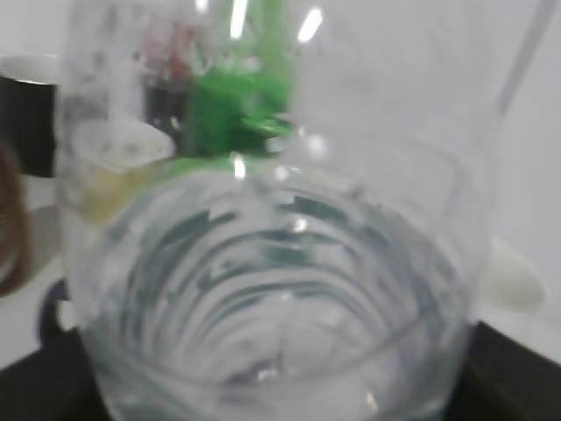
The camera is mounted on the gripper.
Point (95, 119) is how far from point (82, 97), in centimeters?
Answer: 2
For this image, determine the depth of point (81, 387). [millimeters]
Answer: 62
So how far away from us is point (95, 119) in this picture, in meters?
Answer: 0.34
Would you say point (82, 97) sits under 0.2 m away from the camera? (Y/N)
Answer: N
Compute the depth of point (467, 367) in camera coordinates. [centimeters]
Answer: 7
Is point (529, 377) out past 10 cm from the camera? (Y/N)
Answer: N
